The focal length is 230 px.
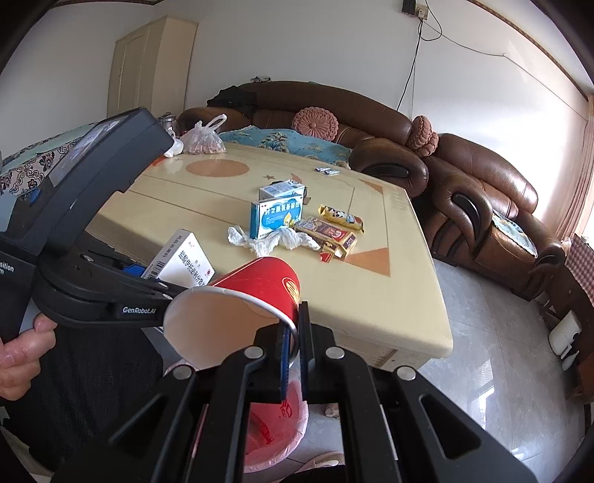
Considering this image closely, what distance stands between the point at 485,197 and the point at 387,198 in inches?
37.61

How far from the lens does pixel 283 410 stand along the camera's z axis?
1.370 ft

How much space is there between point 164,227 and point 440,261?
5.194ft

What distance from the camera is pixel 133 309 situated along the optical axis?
89 mm

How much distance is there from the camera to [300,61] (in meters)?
1.640

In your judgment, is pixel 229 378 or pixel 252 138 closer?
pixel 229 378

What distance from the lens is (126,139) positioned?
71 millimetres

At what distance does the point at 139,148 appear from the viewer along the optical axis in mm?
79

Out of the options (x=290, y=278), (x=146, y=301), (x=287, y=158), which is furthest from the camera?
(x=287, y=158)

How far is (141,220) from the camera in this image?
1.215 ft

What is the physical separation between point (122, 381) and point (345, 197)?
659 millimetres

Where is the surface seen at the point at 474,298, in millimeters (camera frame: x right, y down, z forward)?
(1127, 298, 1079)

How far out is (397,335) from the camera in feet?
0.887

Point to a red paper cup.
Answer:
[244, 301]

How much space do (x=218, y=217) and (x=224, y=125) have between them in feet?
4.750

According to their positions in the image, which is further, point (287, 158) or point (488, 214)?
point (488, 214)

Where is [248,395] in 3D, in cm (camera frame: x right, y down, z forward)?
(-1.5, 4.7, 6.3)

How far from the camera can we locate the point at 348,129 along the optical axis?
5.335 feet
